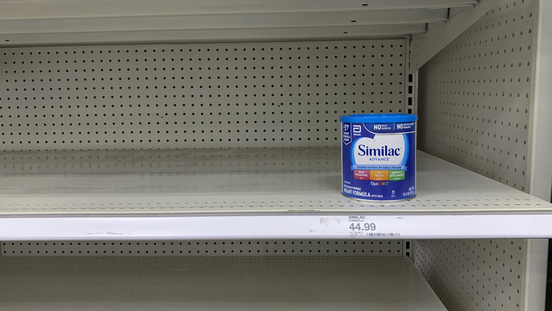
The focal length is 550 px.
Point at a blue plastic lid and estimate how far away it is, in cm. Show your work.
Pixel: (378, 118)
Opposite edges: (339, 118), (417, 117)
Apparent size = √((417 - 339)² + (118 - 117)²) = 78 px
Real size ≈ 10.5 cm
Distance = focal length · real size / apparent size = 550 · 10.5 / 78 = 74.0 cm
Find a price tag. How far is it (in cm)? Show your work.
Pixel: (367, 227)
Opposite edges: (345, 222), (400, 233)
Apparent size = √((400 - 345)² + (233 - 222)²) = 56 px
Real size ≈ 7.4 cm
Distance = focal length · real size / apparent size = 550 · 7.4 / 56 = 72.7 cm
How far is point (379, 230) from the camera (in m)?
0.724
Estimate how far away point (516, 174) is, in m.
0.828
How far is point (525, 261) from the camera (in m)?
0.786
